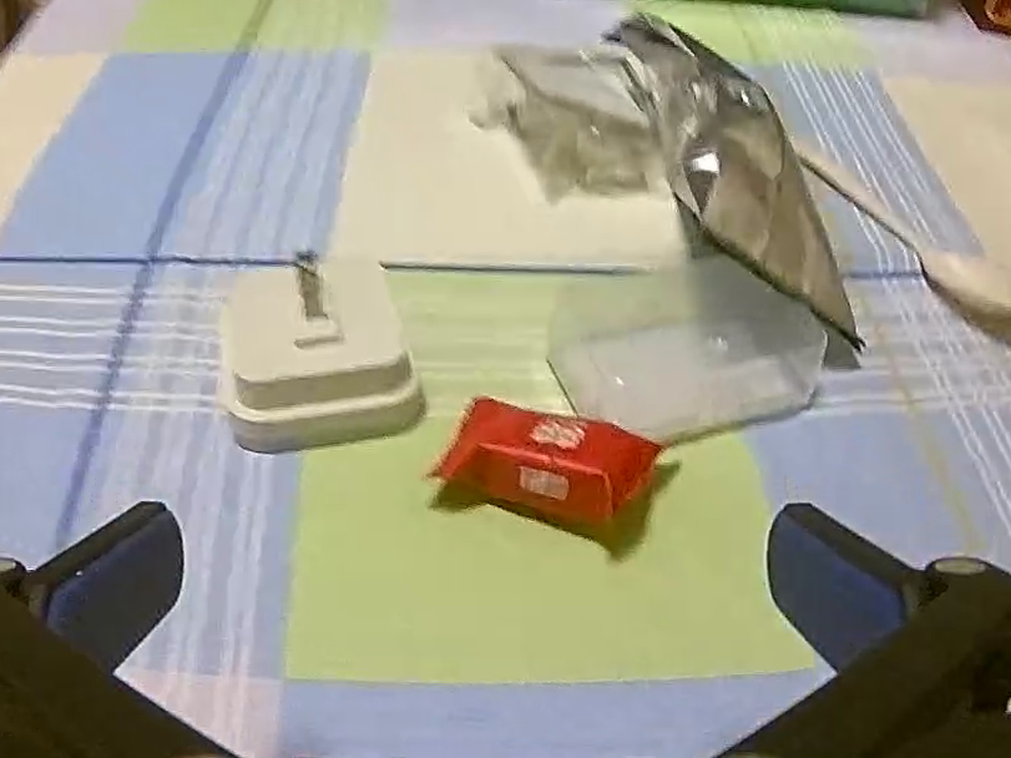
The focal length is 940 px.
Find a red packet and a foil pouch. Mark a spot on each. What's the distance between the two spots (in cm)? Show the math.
Red packet: at (574, 470), depth ≈ 25.4 cm
Foil pouch: at (733, 171), depth ≈ 31.7 cm
Offset across the image ≈ 11.1 cm
Depth offset = 31.7 − 25.4 = 6.3 cm
Distance = √(offset across the image² + depth offset²) = √(11.1² + 6.3²) = 12.8 cm
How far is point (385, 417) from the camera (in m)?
0.285
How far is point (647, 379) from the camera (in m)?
0.317
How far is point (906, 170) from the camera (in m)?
0.424
